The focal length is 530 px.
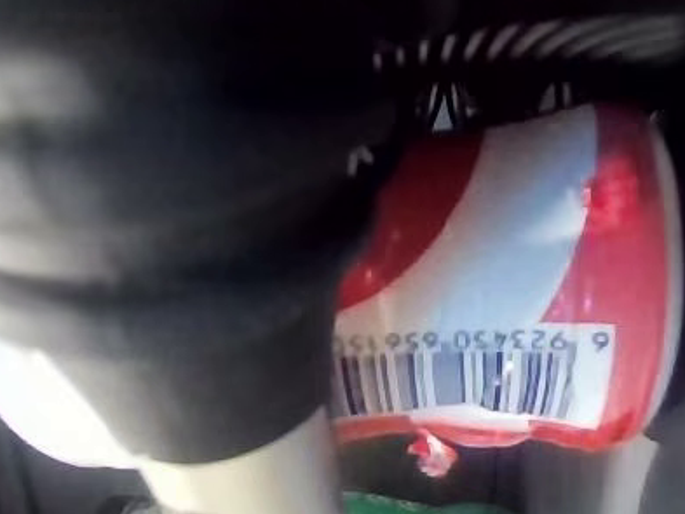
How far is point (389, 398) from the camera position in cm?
8.7

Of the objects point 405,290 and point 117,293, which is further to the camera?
point 405,290

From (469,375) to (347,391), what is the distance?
2.1 centimetres

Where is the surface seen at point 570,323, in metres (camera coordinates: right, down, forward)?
(0.036, 0.010, 0.079)

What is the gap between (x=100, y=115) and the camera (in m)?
0.05

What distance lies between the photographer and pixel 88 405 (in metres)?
0.06

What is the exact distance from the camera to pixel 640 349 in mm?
76

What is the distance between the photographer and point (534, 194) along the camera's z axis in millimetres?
83

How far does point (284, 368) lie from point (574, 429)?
51mm

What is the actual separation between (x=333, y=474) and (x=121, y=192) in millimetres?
52

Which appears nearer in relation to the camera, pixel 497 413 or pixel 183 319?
pixel 183 319

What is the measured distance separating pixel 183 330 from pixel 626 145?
0.07 meters

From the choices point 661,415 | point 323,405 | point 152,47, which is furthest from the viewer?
point 661,415

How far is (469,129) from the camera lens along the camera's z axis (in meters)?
0.10

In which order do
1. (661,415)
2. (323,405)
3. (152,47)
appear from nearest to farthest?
(152,47), (323,405), (661,415)

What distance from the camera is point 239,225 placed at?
0.05 metres

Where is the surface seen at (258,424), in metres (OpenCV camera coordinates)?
(-0.011, 0.021, 0.066)

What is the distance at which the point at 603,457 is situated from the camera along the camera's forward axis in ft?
0.42

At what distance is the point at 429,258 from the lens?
0.279ft

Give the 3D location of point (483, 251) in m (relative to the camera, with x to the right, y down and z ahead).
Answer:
(0.023, -0.001, 0.083)

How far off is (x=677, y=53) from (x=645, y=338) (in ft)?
0.14

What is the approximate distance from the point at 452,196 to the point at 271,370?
0.04 metres

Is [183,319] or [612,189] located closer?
[183,319]
